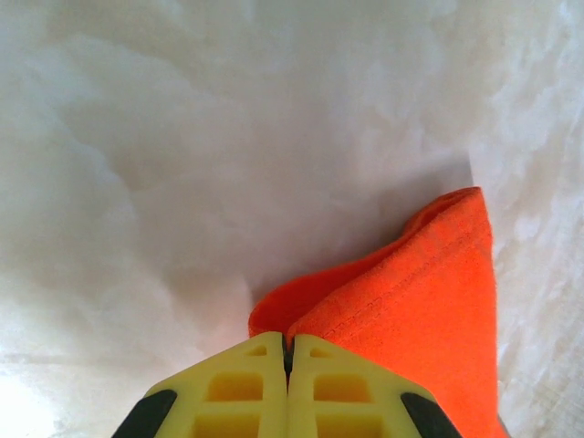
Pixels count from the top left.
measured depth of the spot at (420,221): 133 millimetres
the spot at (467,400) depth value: 177 millimetres
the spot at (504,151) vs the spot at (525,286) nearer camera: the spot at (504,151)
